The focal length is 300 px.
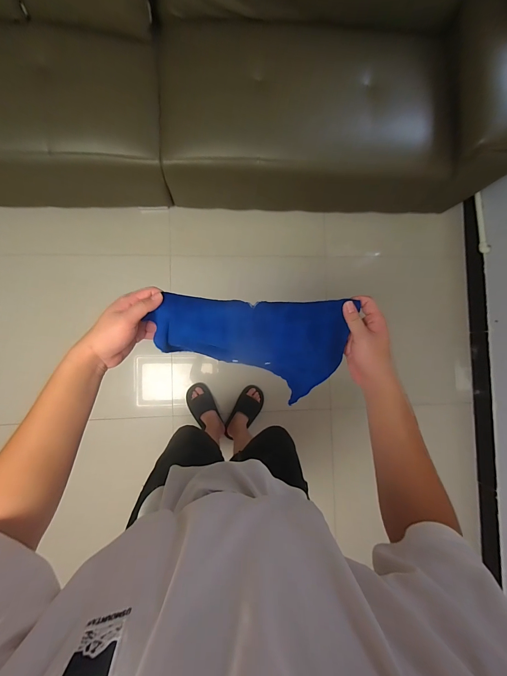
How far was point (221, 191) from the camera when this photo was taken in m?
1.394

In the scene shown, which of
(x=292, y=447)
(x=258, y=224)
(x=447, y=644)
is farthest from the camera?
(x=258, y=224)

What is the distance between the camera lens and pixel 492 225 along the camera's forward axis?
1462mm

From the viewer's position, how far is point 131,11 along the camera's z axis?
991mm

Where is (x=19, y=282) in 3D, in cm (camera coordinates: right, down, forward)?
(-110.1, -26.2, 140.0)

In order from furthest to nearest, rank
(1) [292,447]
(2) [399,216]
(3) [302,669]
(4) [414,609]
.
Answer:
(2) [399,216]
(1) [292,447]
(4) [414,609]
(3) [302,669]

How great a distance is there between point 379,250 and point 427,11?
3.781 feet

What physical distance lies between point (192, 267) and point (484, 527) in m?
1.953

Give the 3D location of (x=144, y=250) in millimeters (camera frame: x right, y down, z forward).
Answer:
(-561, -453, 1536)

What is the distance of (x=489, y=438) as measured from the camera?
1498 millimetres

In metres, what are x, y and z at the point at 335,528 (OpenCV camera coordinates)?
(0.389, 0.907, 1.420)

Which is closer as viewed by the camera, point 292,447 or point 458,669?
point 458,669

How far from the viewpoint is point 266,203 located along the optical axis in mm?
1599

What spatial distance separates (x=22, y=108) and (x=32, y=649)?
1639mm

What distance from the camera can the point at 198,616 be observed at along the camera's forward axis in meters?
0.238

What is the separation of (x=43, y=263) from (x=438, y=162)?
180.2 cm

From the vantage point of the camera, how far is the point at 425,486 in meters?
0.400

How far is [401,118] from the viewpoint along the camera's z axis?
125.4 centimetres

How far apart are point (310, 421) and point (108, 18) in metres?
1.778

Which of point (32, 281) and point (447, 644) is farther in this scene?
point (32, 281)

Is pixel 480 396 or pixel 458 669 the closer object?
pixel 458 669

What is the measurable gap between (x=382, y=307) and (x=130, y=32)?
1.925 meters

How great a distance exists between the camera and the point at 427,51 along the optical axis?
3.674 feet
